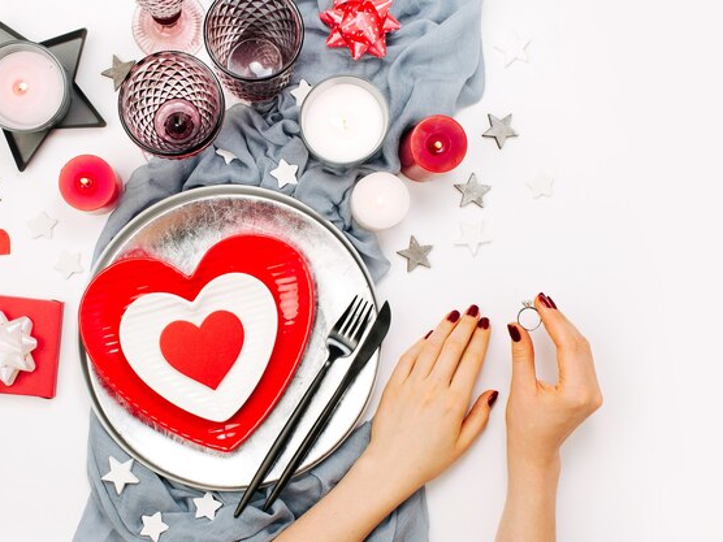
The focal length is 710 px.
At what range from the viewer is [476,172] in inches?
31.8

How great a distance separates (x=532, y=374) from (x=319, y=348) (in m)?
0.23

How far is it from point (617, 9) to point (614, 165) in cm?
18

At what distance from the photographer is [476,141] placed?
0.81 meters

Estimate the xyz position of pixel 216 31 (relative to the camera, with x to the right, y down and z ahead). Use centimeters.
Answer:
(-15, -25, 73)

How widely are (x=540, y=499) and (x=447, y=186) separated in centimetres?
35

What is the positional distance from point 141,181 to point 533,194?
435mm

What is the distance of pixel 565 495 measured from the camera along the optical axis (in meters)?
0.80

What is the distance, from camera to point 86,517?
756mm

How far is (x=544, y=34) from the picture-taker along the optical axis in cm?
83

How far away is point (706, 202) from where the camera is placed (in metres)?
0.84

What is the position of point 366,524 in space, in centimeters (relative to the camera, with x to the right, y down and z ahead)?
(0, 27, 75)

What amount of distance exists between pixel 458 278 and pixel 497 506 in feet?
0.84

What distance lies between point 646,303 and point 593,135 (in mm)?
202

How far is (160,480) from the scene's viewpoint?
754 millimetres

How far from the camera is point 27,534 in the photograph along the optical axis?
0.77m

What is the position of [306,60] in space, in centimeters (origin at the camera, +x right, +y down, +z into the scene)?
(-6, -24, 79)

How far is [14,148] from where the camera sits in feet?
2.54
